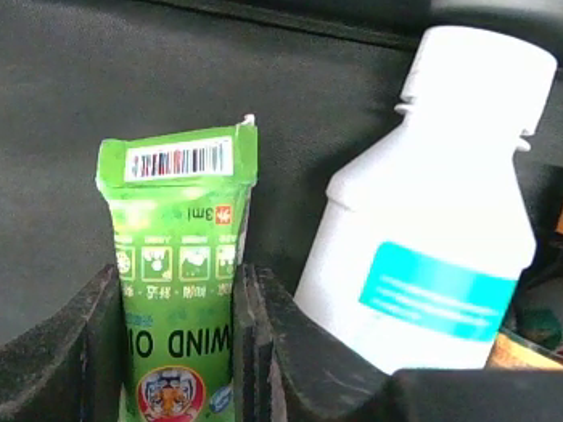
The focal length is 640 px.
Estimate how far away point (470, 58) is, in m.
0.127
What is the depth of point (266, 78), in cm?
16.9
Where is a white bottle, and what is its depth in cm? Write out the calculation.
Pixel: (425, 244)
Endpoints: (354, 161), (535, 242)
Apparent span = √((535 − 354)² + (242 − 161)²) = 198 px
True span ≈ 4.2 cm
Distance from the camera = focal length × true span / apparent span = 640 × 4.2 / 198 = 13.6 cm
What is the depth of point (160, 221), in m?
0.126
